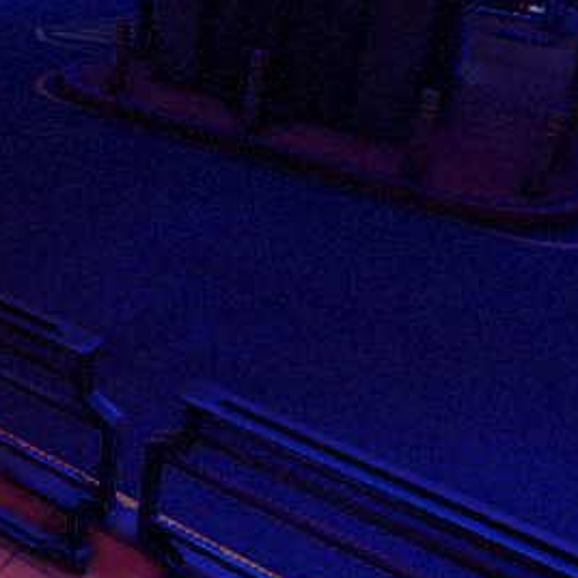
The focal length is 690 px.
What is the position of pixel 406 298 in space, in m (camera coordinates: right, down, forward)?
(1.03, 0.03, 6.28)

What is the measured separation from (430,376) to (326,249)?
1.94 m

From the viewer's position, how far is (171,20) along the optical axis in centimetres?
1005

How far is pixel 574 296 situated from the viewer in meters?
6.85

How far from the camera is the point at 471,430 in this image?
4.91 meters

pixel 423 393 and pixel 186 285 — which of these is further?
pixel 186 285

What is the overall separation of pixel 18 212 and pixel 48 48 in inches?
267

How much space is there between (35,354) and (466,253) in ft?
17.6

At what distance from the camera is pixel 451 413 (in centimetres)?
503

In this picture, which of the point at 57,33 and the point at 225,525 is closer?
the point at 225,525

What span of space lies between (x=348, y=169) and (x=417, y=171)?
83 cm

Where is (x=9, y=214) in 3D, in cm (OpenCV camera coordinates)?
(-266, -74, 638)

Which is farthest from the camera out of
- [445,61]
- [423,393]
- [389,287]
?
[445,61]

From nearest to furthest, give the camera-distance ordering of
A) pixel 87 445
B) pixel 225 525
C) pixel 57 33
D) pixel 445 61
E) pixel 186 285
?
pixel 225 525, pixel 87 445, pixel 186 285, pixel 445 61, pixel 57 33

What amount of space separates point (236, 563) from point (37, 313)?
123 cm

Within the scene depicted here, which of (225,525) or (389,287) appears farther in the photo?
(389,287)

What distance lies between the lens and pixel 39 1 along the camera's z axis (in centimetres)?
1560

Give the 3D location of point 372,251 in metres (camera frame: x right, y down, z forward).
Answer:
(0.81, -0.43, 6.97)

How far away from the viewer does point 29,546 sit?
3.30 m

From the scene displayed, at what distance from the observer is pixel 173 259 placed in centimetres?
617

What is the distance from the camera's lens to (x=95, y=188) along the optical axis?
7162mm

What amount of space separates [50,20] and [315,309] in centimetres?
1134

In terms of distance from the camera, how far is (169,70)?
10.4 m
